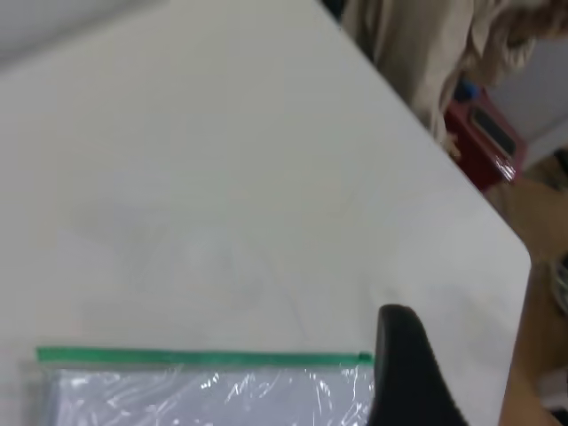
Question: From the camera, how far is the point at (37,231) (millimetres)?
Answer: 414 mm.

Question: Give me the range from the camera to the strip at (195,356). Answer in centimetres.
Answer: 44.5 cm.

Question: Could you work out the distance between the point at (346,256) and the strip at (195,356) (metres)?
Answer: 0.221 m.

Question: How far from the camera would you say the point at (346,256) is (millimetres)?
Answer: 601 mm.

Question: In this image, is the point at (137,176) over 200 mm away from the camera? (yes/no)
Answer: Yes.

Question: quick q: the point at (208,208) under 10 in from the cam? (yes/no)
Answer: No.

